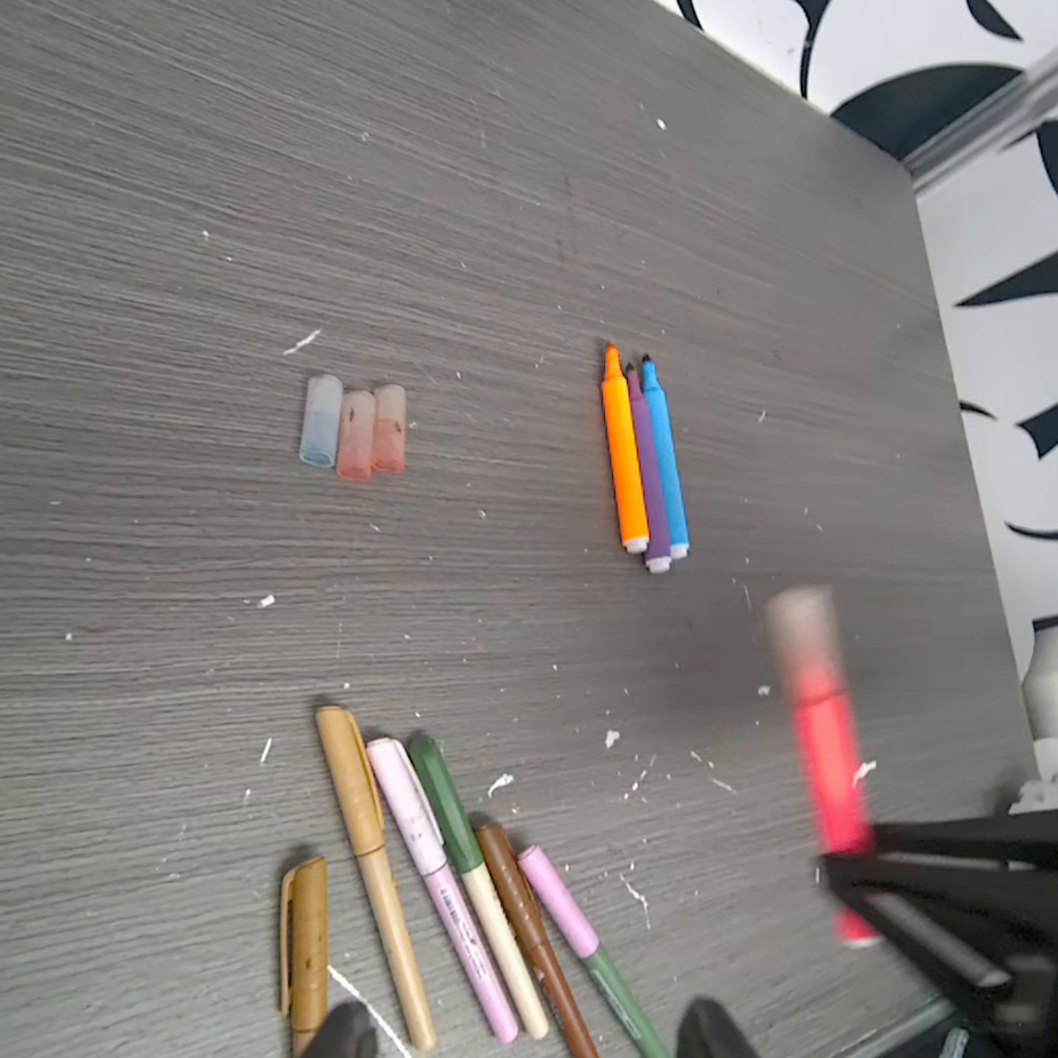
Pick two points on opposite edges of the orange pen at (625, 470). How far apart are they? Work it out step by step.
True size ≈ 12.2 cm
Opposite edges: (610, 343), (636, 552)
Size in the image = √((636 − 610)² + (552 − 343)²) = 211 px
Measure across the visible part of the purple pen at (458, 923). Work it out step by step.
True size ≈ 13.7 cm
Opposite edges: (380, 739), (509, 1042)
Size in the image = √((509 − 380)² + (1042 − 739)²) = 329 px
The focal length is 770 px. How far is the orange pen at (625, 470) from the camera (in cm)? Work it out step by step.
Depth = focal length × true size ÷ size in the image = 770 × 12.2 ÷ 211 = 44.5 cm
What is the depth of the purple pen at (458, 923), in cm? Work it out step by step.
Depth = focal length × true size ÷ size in the image = 770 × 13.7 ÷ 329 = 32.1 cm
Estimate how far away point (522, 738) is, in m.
0.382
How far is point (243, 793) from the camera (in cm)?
30.2
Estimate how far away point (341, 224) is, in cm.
38.1
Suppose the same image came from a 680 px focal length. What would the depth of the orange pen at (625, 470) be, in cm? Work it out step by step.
Depth = focal length × true size ÷ size in the image = 680 × 12.2 ÷ 211 = 39.3 cm
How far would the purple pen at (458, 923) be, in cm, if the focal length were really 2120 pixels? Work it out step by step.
Depth = focal length × true size ÷ size in the image = 2120 × 13.7 ÷ 329 = 88.3 cm
